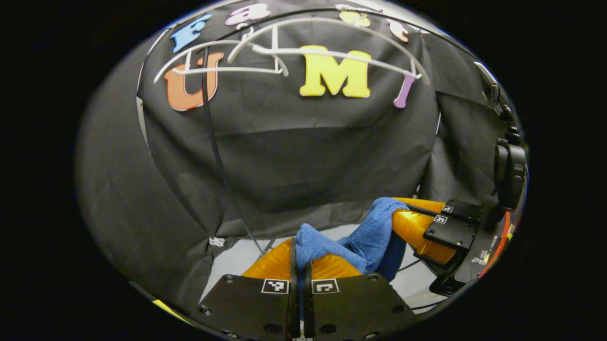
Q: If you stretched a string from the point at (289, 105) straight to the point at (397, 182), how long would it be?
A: The distance is about 78.4 cm.
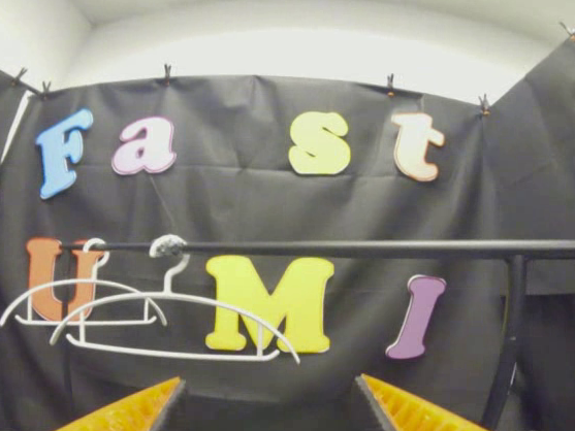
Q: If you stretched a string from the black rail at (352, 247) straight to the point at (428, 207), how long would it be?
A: The distance is about 78.2 cm.
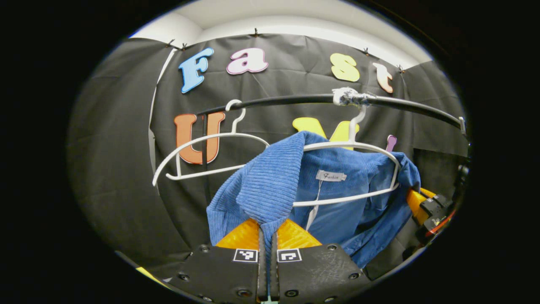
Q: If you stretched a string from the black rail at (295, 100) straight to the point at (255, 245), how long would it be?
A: The distance is about 21.1 cm.
